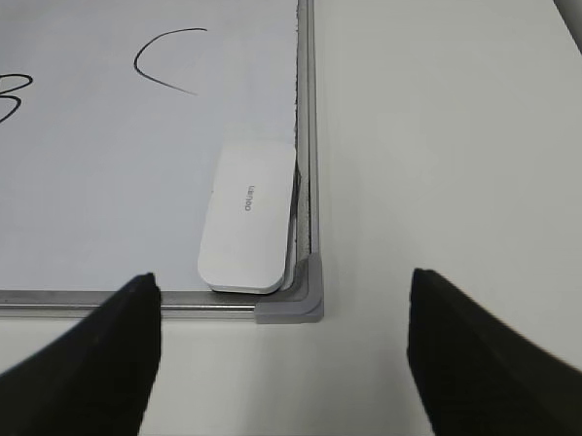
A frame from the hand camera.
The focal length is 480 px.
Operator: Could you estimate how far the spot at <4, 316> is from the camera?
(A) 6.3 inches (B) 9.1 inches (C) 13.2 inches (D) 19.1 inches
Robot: (C) 13.2 inches
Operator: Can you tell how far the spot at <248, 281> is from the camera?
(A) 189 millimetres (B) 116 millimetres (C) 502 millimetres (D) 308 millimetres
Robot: (D) 308 millimetres
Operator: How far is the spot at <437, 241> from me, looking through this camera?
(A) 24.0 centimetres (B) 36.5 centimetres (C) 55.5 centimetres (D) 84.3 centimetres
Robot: (B) 36.5 centimetres
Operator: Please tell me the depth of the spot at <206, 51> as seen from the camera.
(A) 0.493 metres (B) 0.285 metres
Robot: (A) 0.493 metres
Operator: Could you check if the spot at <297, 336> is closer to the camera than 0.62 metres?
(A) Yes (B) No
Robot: (A) Yes
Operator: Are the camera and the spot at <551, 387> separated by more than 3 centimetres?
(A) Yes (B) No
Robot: (A) Yes
